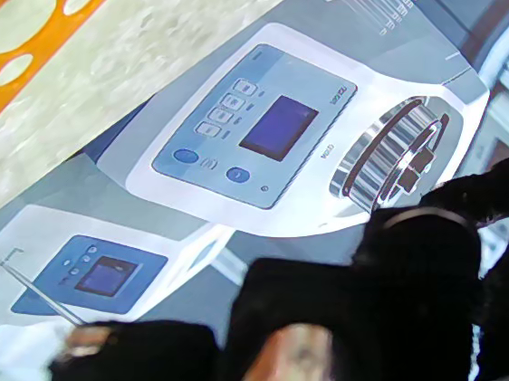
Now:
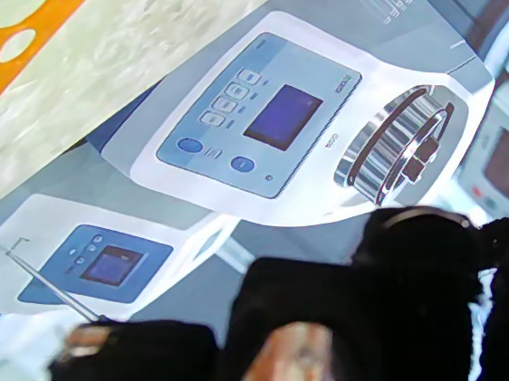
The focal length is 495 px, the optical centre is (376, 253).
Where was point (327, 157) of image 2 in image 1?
[322, 168]
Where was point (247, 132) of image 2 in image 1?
[243, 143]
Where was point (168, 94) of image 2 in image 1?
[164, 106]
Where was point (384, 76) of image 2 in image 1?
[380, 87]
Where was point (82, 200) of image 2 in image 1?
[78, 211]
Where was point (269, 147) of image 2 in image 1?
[264, 158]
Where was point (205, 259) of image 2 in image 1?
[200, 269]
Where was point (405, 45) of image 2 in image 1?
[400, 57]
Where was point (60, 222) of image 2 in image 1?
[55, 232]
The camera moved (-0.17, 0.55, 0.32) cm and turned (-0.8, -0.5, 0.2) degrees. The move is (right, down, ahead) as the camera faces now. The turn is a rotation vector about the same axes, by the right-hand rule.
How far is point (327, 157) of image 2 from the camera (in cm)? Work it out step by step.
In image 1: (322, 168)
Lens distortion: small
Corrected for the turn = (322, 168) rotated by (0.8, 0.5, -0.2) degrees = (326, 161)
Parallax in y = 161 − 157 = 4 px, too small to triangulate
Estimated depth ≈ 76.4 cm
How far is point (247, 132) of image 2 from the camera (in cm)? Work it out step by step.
In image 1: (243, 143)
Lens distortion: small
Corrected for the turn = (243, 143) rotated by (0.8, 0.5, -0.2) degrees = (247, 136)
Parallax in y = 136 − 132 = 4 px, too small to triangulate
Estimated depth ≈ 70.7 cm
